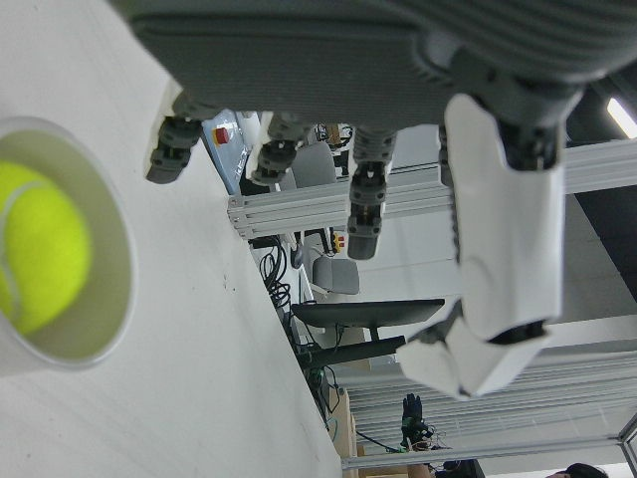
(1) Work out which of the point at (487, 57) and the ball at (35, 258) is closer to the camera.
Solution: The point at (487, 57) is the nearer one.
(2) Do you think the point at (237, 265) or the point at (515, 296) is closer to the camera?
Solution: It looks like the point at (515, 296) is nearer.
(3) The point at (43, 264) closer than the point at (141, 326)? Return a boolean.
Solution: true
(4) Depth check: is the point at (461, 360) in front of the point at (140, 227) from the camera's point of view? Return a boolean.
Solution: true
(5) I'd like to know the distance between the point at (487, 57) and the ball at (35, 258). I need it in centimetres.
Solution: Around 18 cm, point to point.
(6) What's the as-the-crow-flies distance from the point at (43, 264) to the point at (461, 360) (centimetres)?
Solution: ~17 cm
